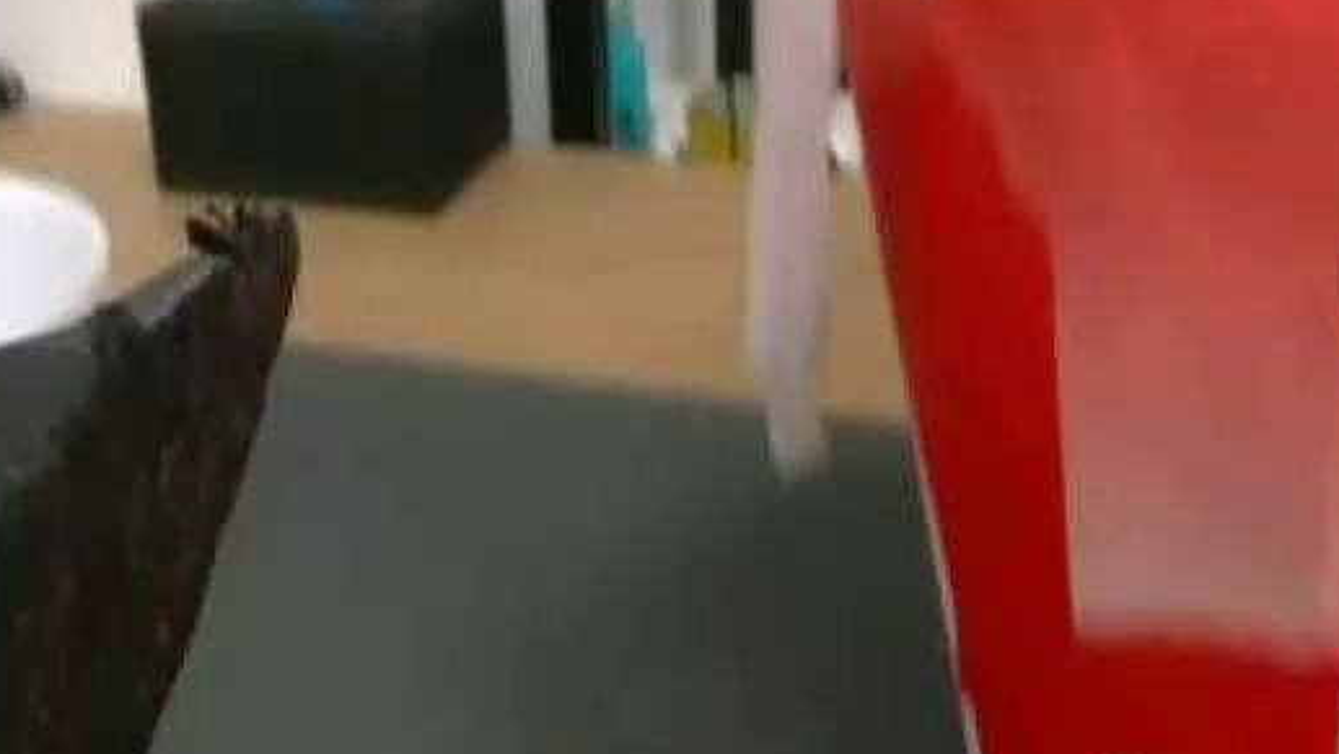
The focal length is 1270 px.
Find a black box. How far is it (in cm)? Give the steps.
Pixel: (301, 76)
Opposite edges: (146, 75), (506, 88)
Apparent span = sqrt((506 - 146)**2 + (88 - 75)**2) = 360 px
Real span ~ 22.6 cm
Depth = focal length * real span / apparent span = 1270 * 22.6 / 360 = 79.7 cm
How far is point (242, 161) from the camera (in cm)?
80.4
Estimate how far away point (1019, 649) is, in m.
0.240
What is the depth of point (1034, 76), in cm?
21.1
